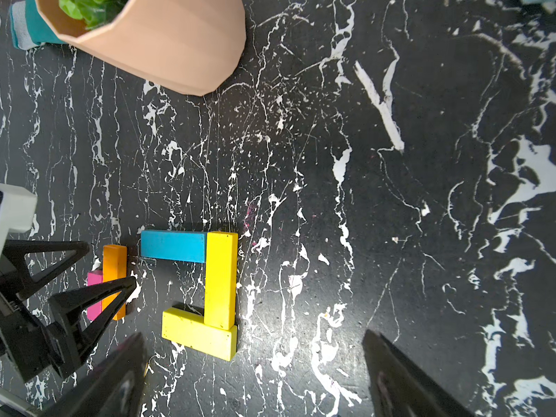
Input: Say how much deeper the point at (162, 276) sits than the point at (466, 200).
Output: around 8.5 centimeters
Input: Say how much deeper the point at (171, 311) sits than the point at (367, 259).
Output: around 4.8 centimeters
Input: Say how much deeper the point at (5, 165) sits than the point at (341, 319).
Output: around 16.8 centimeters
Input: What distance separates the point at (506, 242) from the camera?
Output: around 18.1 centimeters
